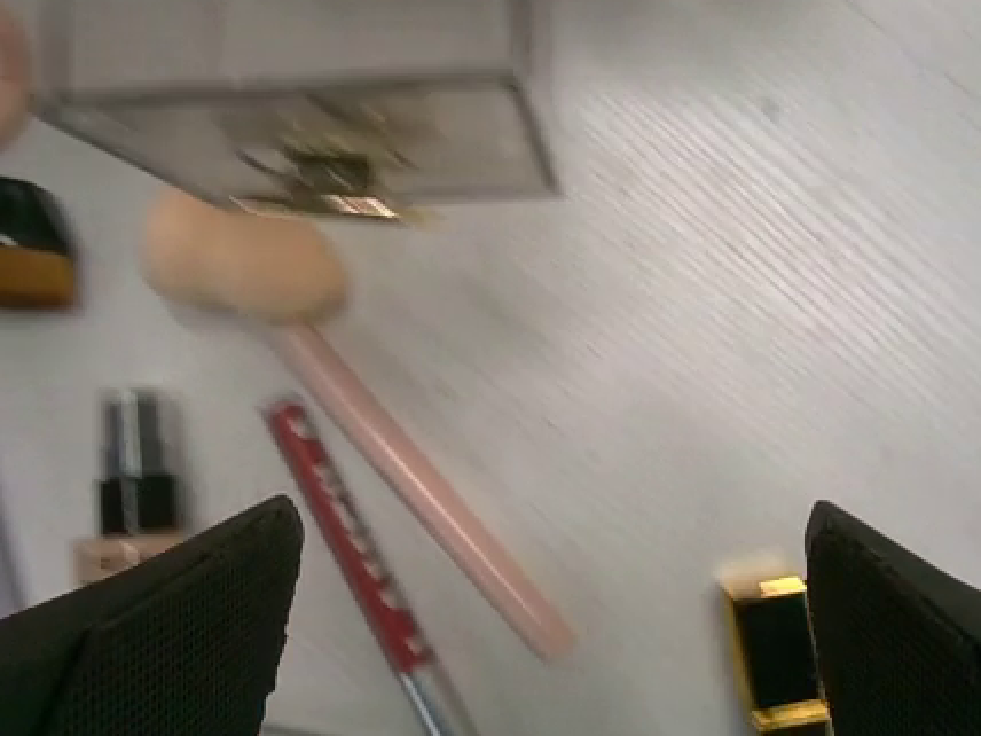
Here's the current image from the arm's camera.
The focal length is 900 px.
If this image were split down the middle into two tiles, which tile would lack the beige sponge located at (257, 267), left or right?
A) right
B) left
A) right
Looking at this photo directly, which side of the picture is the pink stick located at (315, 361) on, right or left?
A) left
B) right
A) left
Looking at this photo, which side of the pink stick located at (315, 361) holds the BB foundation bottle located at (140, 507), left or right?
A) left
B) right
A) left
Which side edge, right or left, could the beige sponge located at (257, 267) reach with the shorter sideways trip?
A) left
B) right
A) left
